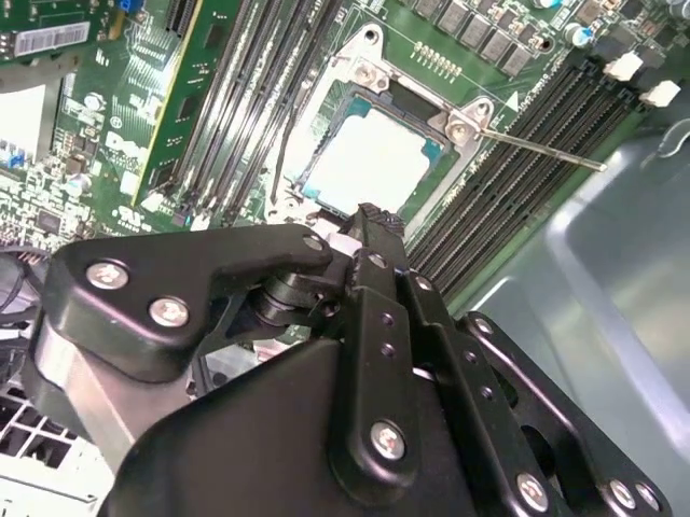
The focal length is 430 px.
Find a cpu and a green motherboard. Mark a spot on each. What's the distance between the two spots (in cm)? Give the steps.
Cpu: at (372, 162), depth ≈ 19.1 cm
Green motherboard: at (130, 129), depth ≈ 19.5 cm
Offset in the image plane ≈ 11.2 cm
Depth offset = 19.5 − 19.1 = 0.4 cm
Distance = √(offset in the image plane² + depth offset²) = √(11.2² + 0.4²) = 11.2 cm
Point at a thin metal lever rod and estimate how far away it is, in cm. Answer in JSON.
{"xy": [539, 147], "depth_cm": 18.9}
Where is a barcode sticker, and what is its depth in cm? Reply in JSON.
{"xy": [49, 40], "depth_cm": 13.0}
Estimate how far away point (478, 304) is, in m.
0.24
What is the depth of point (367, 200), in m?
0.20
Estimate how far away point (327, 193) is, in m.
0.20
